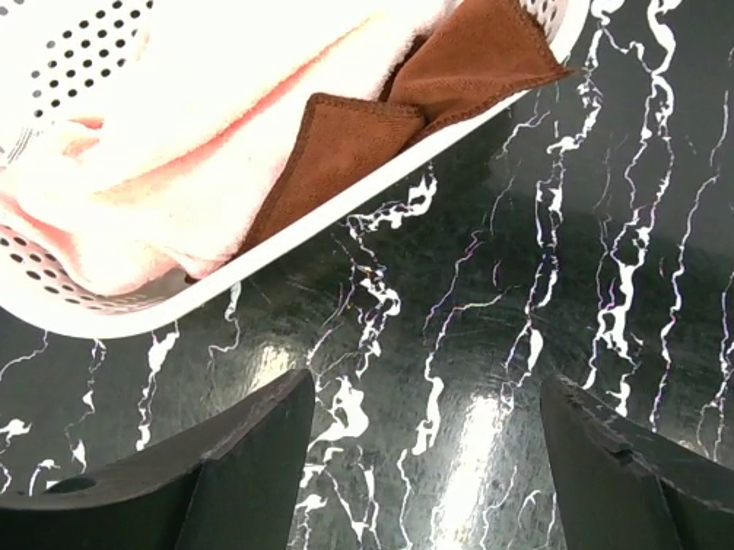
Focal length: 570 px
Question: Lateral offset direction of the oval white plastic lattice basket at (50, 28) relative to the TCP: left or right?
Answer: left

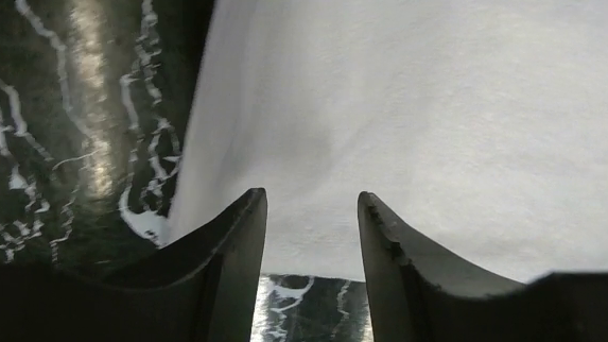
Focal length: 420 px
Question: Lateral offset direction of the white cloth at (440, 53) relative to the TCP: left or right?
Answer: right

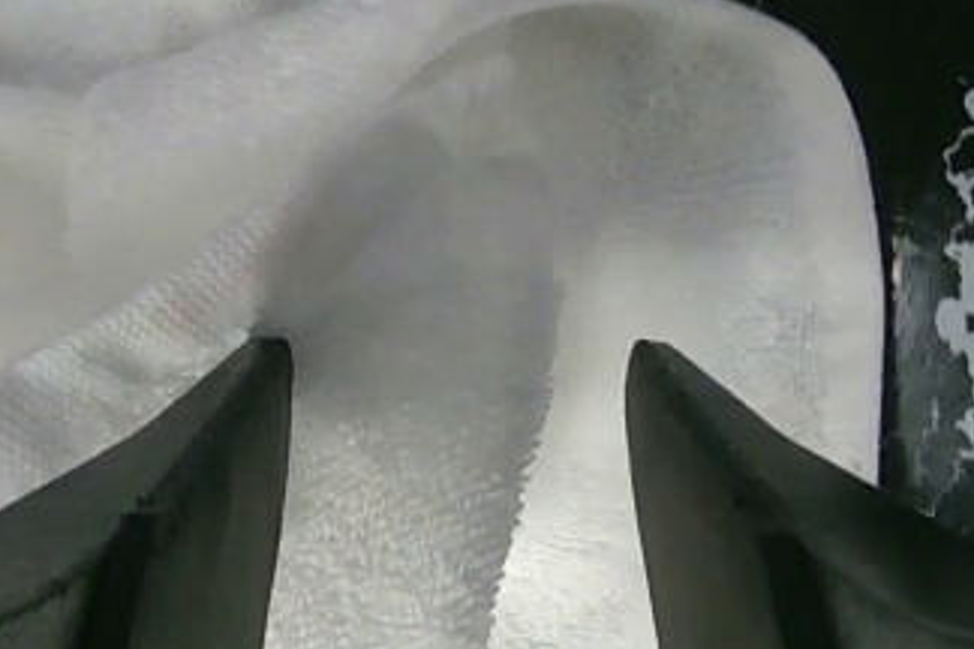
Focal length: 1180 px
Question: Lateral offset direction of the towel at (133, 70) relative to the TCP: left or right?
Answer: left

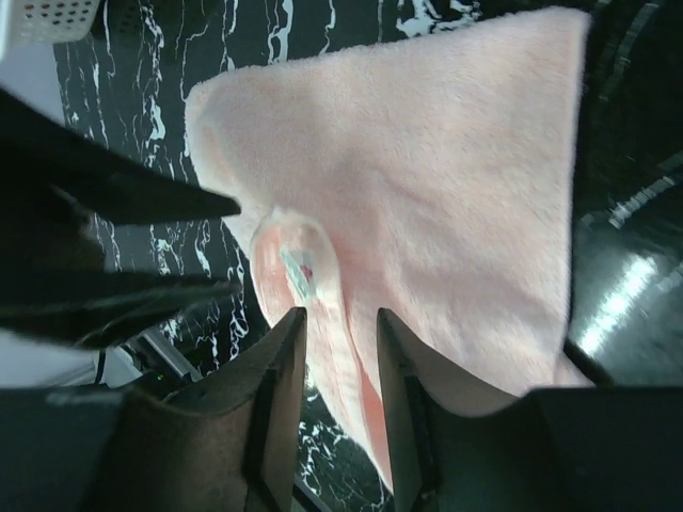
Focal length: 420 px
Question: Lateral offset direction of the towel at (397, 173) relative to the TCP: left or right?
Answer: right

